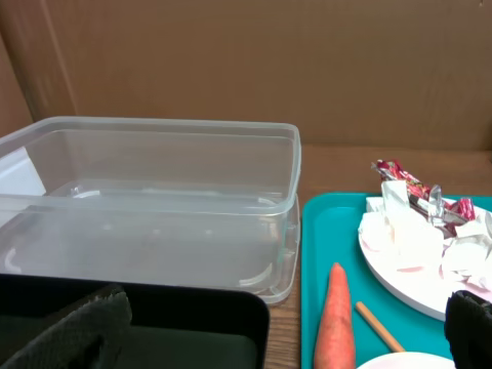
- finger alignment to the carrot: 3.3 cm to the right and 13.4 cm down.
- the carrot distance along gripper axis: 9.2 cm.
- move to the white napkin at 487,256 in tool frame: 19.3 cm to the right, 13.1 cm down and 18.8 cm forward.
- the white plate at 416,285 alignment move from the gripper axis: 12.0 cm to the right and 14.8 cm down.
